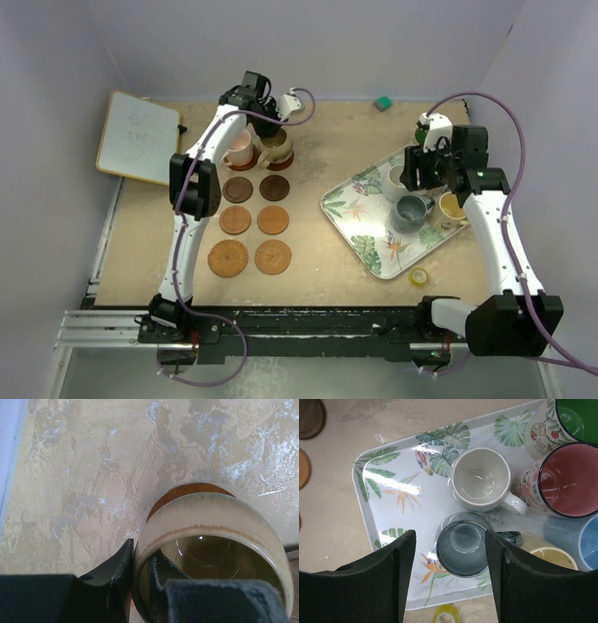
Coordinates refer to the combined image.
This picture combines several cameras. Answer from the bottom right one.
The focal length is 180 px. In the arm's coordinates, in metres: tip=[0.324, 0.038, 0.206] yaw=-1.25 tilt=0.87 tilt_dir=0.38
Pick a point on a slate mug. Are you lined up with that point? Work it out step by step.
Slate mug: at (462, 548)
Spot straight below the gripper: (456, 523)
Error right in the image: about 0.007 m
Error up in the image: about -0.052 m
Image right, in the arm's axes = (cos(yaw), sin(yaw)) = (cos(-1.25), sin(-1.25)) = (0.315, -0.949)
Image up, in the arm's axes = (-sin(yaw), cos(yaw)) = (0.949, 0.315)
Move = error right * image right + error up * image up = 0.007 * (0.315, -0.949) + (-0.052) * (0.949, 0.315) = (-0.047, -0.023) m
Goal = tip + move = (0.324, 0.038) + (-0.047, -0.023) = (0.277, 0.015) m
Distance to move = sqrt((-0.047)^2 + (-0.023)^2) = 0.052 m
Lined up (within 0.02 m)? 0.052 >= 0.02, so no
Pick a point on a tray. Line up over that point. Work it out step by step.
Tray: at (383, 492)
Spot straight below the gripper: (456, 523)
Error right in the image: about -0.142 m
Error up in the image: about 0.050 m
Image right, in the arm's axes = (cos(yaw), sin(yaw)) = (cos(-1.25), sin(-1.25)) = (0.315, -0.949)
Image up, in the arm's axes = (-sin(yaw), cos(yaw)) = (0.949, 0.315)
Move = error right * image right + error up * image up = -0.142 * (0.315, -0.949) + 0.050 * (0.949, 0.315) = (0.003, 0.151) m
Goal = tip + move = (0.324, 0.038) + (0.003, 0.151) = (0.327, 0.189) m
Distance to move = sqrt(0.003^2 + 0.151^2) = 0.151 m
Lined up before the move (within 0.02 m)? 0.151 >= 0.02, so no
